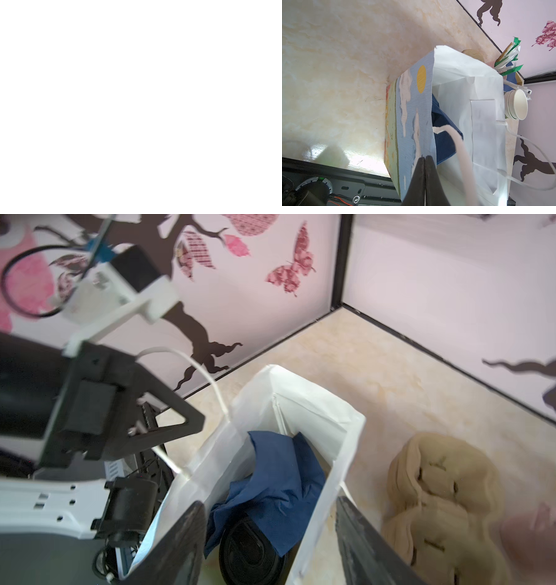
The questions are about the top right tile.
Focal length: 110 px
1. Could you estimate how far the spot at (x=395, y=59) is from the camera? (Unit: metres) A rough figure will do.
0.37
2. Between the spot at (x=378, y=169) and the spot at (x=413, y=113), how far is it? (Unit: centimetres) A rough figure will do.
28
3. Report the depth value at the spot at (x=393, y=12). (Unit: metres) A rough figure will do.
0.37
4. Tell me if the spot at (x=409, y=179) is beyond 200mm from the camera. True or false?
false
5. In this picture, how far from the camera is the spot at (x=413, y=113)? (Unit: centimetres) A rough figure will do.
14
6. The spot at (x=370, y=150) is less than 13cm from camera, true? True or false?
false
